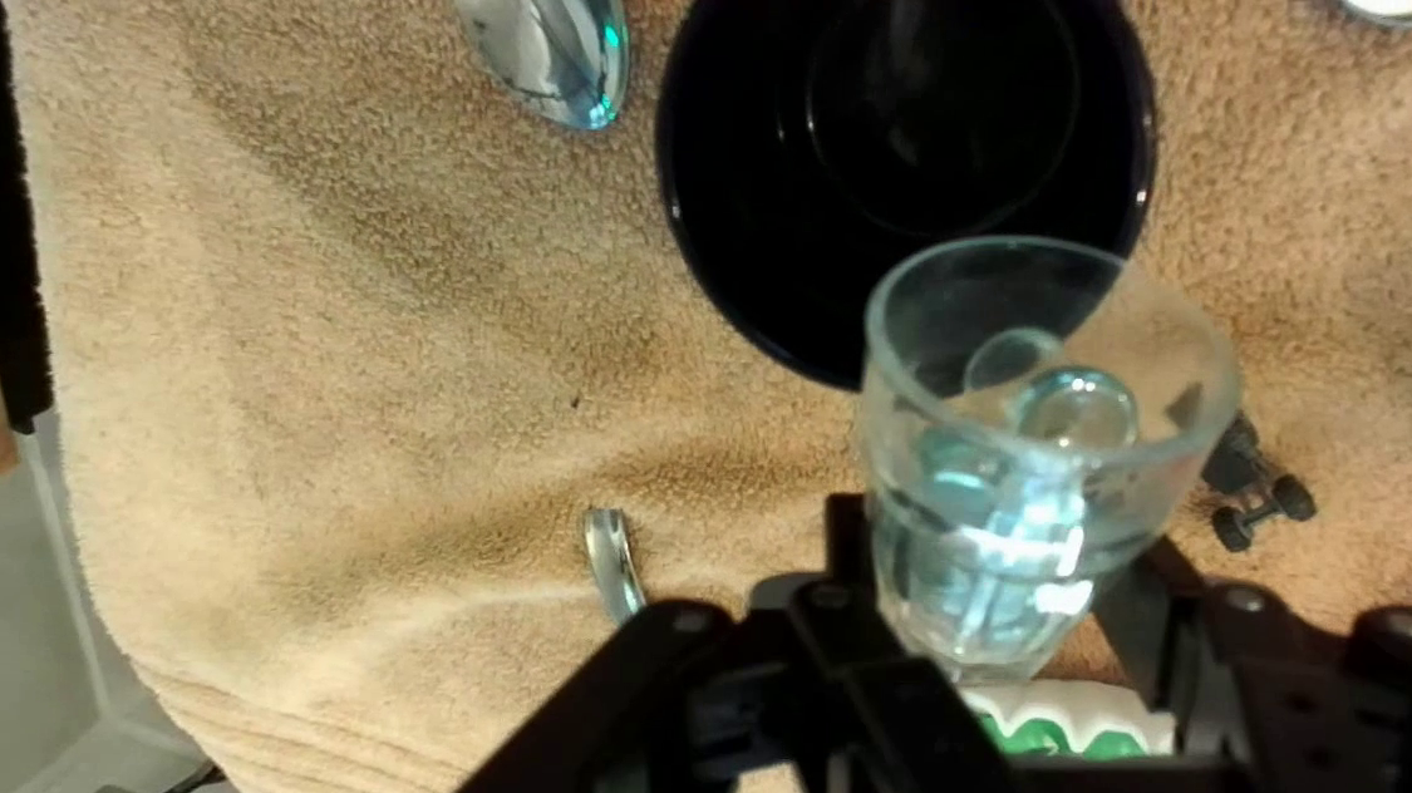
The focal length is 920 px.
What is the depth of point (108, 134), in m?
0.29
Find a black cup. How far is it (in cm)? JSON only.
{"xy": [741, 188], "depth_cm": 19.1}
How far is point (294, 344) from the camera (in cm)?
31.2
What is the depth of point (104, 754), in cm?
224.3
